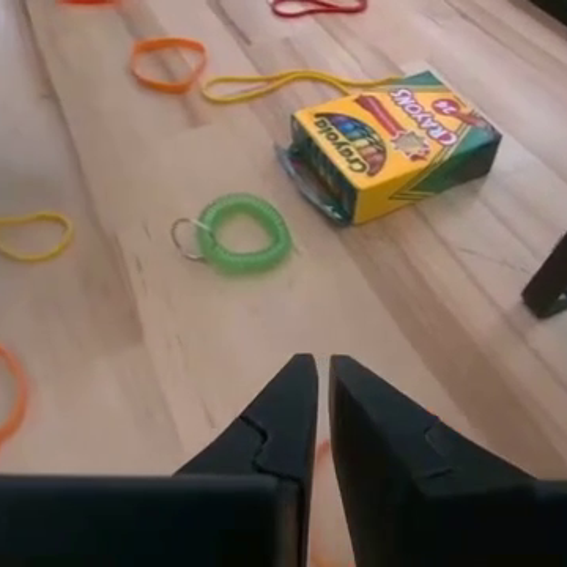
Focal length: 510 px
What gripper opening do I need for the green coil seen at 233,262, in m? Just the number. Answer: 0.047
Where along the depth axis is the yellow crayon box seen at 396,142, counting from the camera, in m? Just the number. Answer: 0.278
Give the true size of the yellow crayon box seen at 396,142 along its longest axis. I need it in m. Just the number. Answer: 0.112
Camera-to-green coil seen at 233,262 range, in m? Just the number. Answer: 0.256
